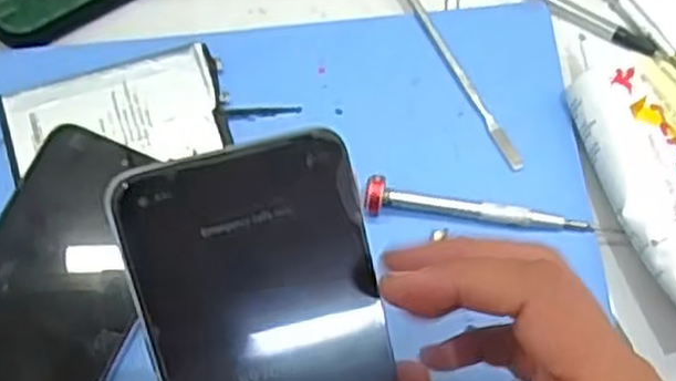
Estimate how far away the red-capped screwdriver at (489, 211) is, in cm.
37.9
